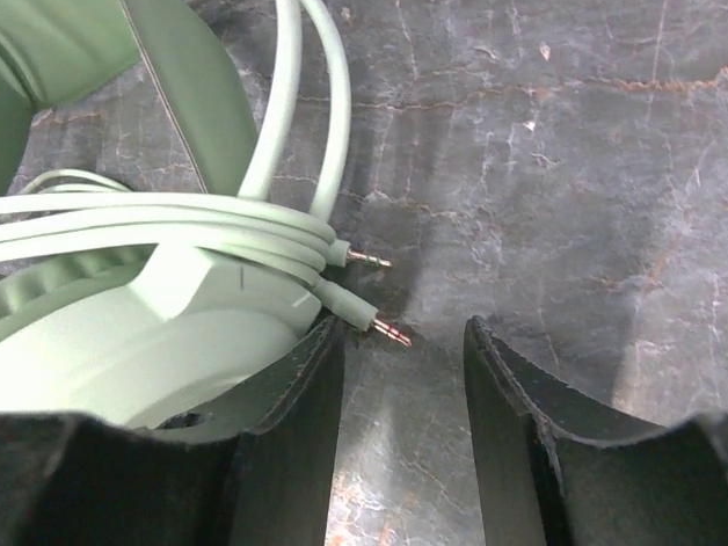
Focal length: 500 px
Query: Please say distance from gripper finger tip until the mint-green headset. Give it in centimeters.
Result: About 6.6 centimeters
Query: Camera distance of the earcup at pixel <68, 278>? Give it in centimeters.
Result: About 10.4 centimeters
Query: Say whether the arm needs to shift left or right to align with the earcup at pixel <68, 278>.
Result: Left
